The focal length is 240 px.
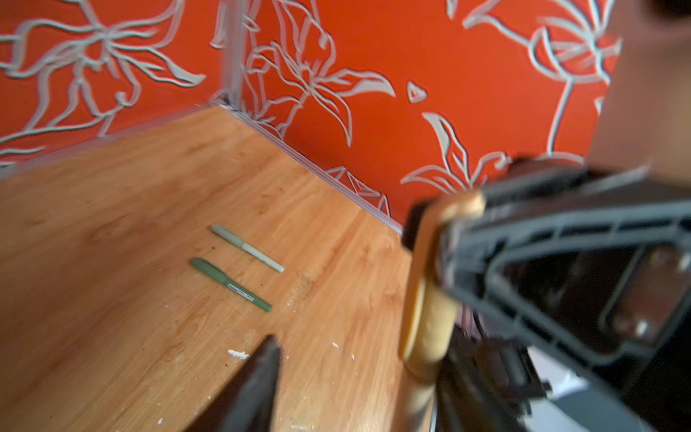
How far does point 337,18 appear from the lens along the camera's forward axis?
0.497 metres

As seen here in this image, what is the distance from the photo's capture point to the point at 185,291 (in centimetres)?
34.8

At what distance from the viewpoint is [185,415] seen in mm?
275

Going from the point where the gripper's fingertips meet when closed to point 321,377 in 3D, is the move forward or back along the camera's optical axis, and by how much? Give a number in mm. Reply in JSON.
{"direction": "forward", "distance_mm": 256}

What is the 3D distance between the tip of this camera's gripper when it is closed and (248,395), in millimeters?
39

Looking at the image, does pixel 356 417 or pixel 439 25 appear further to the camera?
pixel 439 25

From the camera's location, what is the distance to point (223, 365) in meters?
0.315

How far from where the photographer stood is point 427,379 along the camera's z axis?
8.2 cm

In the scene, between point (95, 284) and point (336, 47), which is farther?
point (336, 47)

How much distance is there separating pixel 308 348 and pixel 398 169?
0.425m

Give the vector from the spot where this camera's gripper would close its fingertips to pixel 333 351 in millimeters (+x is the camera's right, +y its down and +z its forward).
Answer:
(-25, 158, 282)

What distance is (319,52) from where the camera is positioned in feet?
1.791

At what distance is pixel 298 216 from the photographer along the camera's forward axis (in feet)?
1.681

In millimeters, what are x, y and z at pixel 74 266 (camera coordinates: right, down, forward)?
(-360, 71, 317)

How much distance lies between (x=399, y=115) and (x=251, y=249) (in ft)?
1.325

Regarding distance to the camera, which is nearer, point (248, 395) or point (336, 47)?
point (248, 395)

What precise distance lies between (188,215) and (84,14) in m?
0.311

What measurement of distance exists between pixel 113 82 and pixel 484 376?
78.7cm

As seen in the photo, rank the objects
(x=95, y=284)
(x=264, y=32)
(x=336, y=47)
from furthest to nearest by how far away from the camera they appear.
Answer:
(x=264, y=32), (x=336, y=47), (x=95, y=284)

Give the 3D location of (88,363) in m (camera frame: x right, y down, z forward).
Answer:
(-0.292, 0.162, 0.270)

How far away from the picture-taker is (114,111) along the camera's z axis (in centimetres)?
46.2

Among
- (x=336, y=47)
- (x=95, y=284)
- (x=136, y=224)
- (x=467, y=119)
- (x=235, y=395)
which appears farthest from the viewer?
(x=336, y=47)

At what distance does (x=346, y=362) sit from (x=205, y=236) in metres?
0.302

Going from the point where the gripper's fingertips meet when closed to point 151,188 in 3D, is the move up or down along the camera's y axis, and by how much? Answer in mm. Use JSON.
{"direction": "up", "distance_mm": 84}

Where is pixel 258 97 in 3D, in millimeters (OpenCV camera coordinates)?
(-253, -291, 675)

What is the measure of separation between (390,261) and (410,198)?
0.184 m

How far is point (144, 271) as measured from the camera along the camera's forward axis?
344 millimetres
